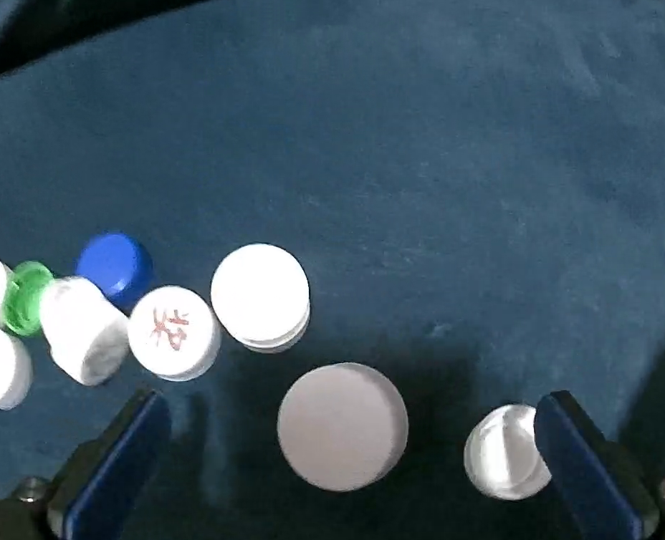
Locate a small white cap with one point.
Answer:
[504, 452]

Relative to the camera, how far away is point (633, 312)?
154 millimetres

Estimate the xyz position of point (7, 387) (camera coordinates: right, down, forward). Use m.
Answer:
(-0.139, 0.048, 0.145)

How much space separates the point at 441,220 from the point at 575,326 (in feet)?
0.23

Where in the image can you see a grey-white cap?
(343, 427)

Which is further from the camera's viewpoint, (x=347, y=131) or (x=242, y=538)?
(x=347, y=131)

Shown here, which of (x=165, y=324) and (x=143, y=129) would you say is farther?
(x=143, y=129)

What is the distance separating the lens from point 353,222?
17.2 cm

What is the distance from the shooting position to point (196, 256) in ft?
0.56

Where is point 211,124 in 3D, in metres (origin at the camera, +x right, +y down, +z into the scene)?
(-0.057, -0.069, 0.196)

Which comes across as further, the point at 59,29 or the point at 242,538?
the point at 59,29

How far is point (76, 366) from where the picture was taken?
0.14 m

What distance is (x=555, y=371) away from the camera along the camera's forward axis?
0.15 metres

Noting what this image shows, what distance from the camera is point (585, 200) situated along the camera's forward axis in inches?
6.95

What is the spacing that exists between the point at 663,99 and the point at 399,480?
0.28 meters

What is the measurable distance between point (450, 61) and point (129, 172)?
174 millimetres

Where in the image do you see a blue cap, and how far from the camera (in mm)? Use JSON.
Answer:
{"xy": [115, 266], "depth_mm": 163}

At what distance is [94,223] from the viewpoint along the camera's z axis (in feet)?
0.59

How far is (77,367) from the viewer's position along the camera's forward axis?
0.14 meters

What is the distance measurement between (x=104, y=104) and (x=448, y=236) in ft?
0.63
